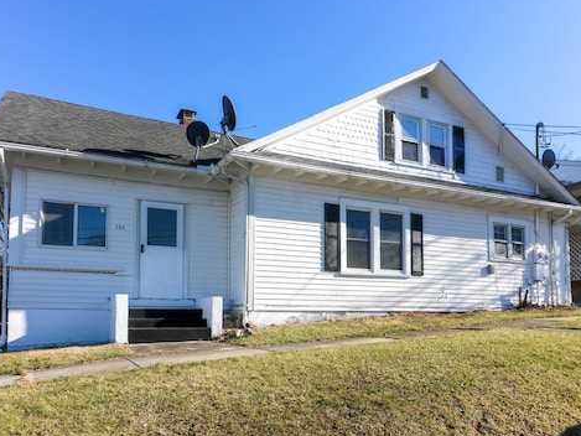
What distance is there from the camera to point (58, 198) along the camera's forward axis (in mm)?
10196

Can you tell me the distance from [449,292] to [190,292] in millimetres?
6327

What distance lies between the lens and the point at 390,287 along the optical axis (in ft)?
39.8

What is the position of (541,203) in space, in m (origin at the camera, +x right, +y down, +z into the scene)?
(6.80, -0.39, 13.88)

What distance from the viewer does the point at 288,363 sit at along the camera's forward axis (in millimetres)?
6329

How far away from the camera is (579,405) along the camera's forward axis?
17.5 feet

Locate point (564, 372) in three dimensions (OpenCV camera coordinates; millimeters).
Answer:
(3205, 1804, 6038)

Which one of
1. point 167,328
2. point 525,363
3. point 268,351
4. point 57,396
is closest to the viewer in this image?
point 57,396

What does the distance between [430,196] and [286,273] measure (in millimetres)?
4279

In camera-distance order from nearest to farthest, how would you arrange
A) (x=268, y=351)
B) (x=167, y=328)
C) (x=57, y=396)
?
(x=57, y=396) → (x=268, y=351) → (x=167, y=328)

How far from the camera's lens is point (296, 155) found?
11.4m

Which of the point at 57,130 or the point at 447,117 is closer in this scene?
the point at 57,130

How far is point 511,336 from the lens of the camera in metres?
7.98

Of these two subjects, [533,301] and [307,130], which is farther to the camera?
[533,301]

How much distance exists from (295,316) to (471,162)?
21.9ft

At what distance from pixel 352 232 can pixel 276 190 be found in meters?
2.11

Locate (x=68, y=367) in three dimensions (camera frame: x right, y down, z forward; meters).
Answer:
(-2.93, 1.97, 7.01)

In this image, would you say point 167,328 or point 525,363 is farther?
point 167,328

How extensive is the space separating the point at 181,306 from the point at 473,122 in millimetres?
9136

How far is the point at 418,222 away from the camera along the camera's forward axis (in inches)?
492

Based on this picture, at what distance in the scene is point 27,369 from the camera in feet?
22.7

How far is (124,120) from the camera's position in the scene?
13.4 metres

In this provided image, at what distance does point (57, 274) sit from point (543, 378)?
8431 millimetres
